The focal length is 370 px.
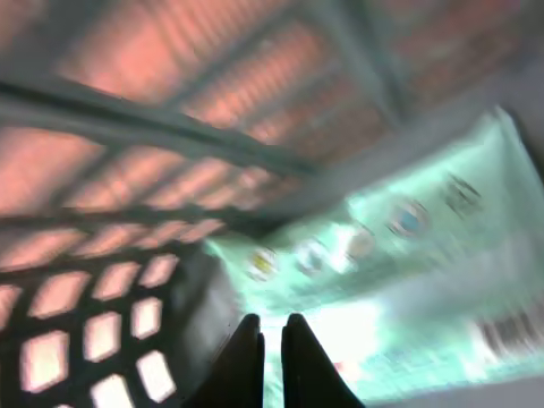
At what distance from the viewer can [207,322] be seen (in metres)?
0.187

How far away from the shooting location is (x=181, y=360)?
18.1 centimetres

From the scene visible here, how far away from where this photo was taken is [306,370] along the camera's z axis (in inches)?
2.58

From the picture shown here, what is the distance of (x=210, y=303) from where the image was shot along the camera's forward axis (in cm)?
18.7
